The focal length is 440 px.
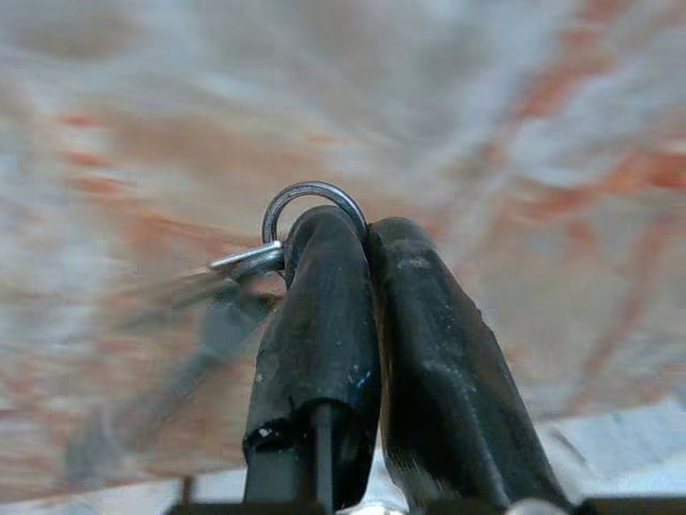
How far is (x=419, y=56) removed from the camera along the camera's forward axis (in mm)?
225

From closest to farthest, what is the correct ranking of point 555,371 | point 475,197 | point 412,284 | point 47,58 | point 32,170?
point 412,284
point 47,58
point 32,170
point 475,197
point 555,371

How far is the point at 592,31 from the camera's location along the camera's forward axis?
0.749 ft

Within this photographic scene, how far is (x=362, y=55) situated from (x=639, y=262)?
0.943 feet

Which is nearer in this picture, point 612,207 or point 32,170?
point 32,170

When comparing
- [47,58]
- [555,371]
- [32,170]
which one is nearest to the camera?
[47,58]

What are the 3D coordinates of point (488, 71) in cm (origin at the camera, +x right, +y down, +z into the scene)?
(8.2, -9.8, 23.4)

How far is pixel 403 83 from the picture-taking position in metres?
0.233

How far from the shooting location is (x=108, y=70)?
21.0 centimetres

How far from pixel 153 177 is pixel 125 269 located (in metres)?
0.075

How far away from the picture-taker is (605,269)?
0.347 m

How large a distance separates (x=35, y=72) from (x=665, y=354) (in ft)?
1.909

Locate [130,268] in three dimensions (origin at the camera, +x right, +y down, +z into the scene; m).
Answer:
(-0.139, 0.012, 0.285)

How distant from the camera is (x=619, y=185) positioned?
0.964ft

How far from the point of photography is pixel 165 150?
9.41 inches

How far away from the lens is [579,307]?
37.5cm

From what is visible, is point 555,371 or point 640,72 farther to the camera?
point 555,371

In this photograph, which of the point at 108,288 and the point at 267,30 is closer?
the point at 267,30

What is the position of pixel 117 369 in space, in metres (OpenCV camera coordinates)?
(-0.179, 0.096, 0.346)

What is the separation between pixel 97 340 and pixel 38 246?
9.1 cm

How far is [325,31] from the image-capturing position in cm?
21.2

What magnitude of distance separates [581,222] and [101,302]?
348 mm

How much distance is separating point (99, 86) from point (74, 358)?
0.725ft
